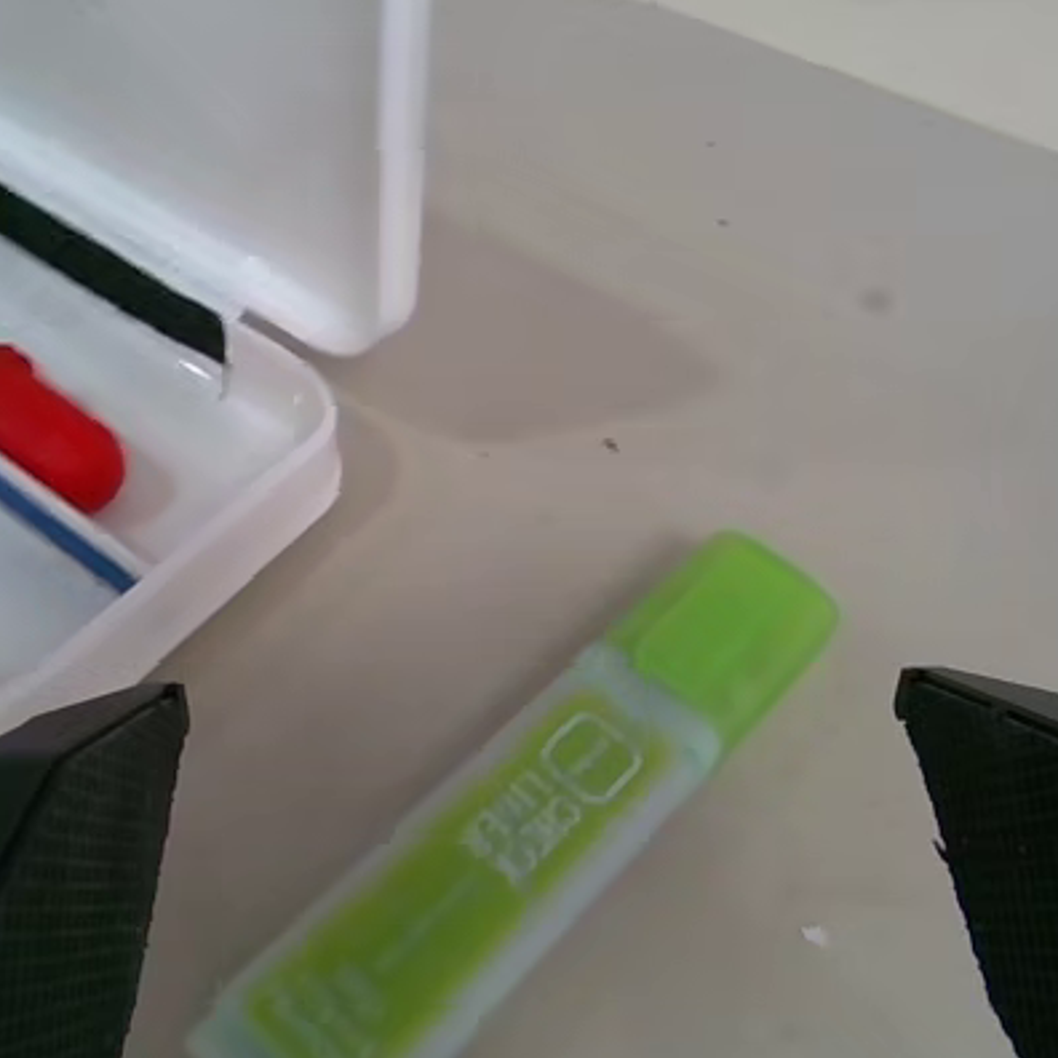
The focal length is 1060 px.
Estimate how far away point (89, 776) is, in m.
0.078
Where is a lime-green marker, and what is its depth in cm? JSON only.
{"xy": [351, 1013], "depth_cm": 12.3}
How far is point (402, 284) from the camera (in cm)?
16.4
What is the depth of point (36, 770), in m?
0.073
